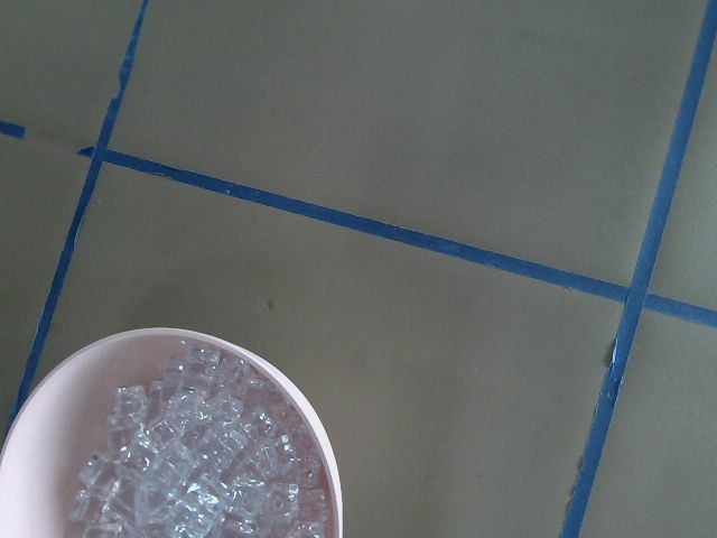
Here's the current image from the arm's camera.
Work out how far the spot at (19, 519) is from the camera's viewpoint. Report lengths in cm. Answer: 30.6
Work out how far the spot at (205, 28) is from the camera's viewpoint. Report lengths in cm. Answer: 40.1
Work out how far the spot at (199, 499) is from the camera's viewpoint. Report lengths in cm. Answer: 31.9
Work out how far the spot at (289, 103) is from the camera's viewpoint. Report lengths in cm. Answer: 38.4
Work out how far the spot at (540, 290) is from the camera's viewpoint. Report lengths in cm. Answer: 34.4
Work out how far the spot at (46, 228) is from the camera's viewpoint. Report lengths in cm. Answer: 41.1
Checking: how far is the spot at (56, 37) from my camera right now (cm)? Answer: 42.4
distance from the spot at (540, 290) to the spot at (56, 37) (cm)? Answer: 43.0
